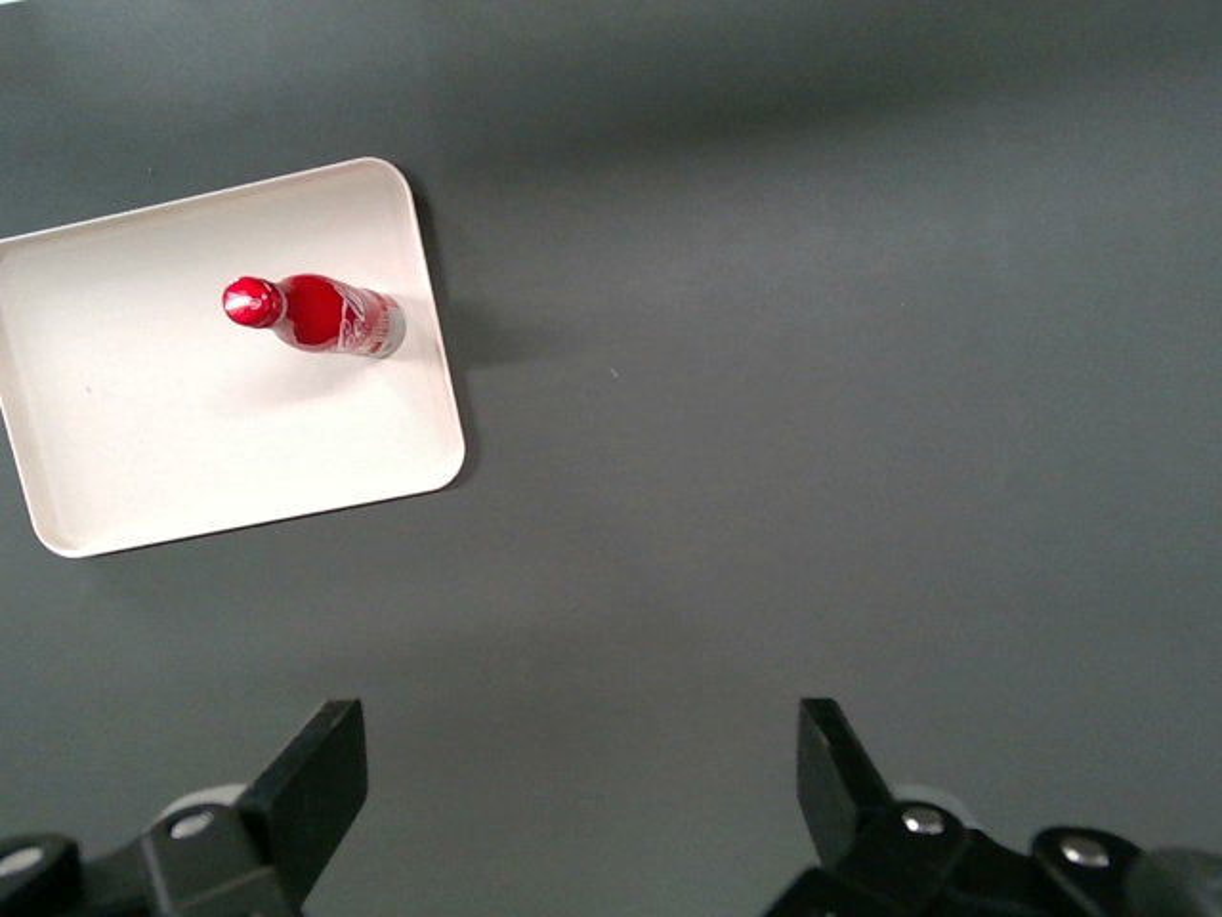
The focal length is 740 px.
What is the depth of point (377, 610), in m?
0.621
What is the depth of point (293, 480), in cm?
61.3
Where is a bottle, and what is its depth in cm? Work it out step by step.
Location: (316, 314)
Endpoints: (304, 350), (322, 278)
Apparent span = sqrt((322 - 304)^2 + (350 - 278)^2) = 74 px
True span: about 4.9 cm
Distance from the camera = focal length * true span / apparent span = 740 * 4.9 / 74 = 49.0 cm
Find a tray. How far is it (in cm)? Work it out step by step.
Location: (163, 421)
Endpoints: (184, 199), (254, 524)
Apparent span = sqrt((254 - 184)^2 + (524 - 199)^2) = 332 px
True span: about 27.2 cm
Distance from the camera = focal length * true span / apparent span = 740 * 27.2 / 332 = 60.6 cm
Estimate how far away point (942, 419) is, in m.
0.586
